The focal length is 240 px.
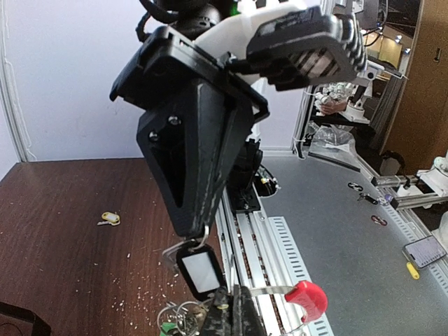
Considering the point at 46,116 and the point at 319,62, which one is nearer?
the point at 319,62

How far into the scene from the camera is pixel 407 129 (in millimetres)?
2146

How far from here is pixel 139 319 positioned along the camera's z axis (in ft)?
1.010

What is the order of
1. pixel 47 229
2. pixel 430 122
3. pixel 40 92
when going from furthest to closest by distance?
pixel 430 122
pixel 40 92
pixel 47 229

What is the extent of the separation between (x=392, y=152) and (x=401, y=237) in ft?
8.108

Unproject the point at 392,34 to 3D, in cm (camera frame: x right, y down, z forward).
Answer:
(248.5, -217.3, 261.2)

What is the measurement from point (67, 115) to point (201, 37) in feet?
2.386

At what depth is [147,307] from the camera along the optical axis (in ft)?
1.076

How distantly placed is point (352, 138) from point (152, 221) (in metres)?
0.805

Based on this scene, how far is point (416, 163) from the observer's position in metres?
2.051

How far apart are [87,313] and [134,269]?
12.1cm

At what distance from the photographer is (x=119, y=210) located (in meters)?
0.502

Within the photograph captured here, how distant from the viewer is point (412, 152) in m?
2.095

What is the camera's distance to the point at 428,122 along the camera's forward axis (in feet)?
6.061

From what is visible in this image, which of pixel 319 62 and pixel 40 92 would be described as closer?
pixel 319 62

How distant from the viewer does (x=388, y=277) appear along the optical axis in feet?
1.301

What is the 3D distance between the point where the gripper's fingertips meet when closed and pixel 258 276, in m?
0.342

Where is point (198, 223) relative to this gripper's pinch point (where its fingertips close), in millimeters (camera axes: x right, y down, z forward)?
(-16, -29, 19)

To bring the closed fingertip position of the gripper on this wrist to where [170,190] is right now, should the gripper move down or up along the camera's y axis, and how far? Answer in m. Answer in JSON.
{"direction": "up", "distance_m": 0.044}

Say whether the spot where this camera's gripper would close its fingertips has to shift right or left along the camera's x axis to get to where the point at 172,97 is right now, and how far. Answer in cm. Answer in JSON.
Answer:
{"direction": "left", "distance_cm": 3.4}

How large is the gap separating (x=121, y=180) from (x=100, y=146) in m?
0.211

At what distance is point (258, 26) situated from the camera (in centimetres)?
10.3

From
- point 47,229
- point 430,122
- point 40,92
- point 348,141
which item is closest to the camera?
point 47,229

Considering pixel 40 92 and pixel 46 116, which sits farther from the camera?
pixel 46 116

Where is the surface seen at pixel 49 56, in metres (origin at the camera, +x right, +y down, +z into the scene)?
(-0.549, -0.361, 0.502)

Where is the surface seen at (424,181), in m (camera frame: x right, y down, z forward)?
(0.738, 0.025, 0.690)

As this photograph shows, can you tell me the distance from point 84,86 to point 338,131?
94.8cm
